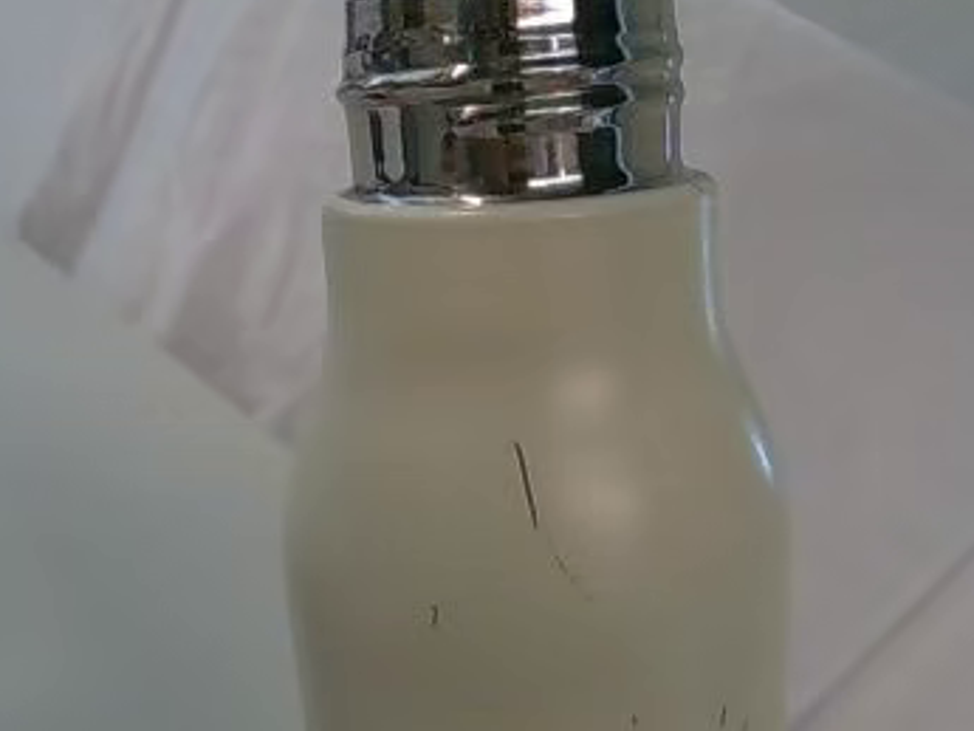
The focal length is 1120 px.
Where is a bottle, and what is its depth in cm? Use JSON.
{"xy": [537, 515], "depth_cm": 12.2}
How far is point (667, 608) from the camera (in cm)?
12.6
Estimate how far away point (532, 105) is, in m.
0.116
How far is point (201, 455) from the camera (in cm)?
54.7
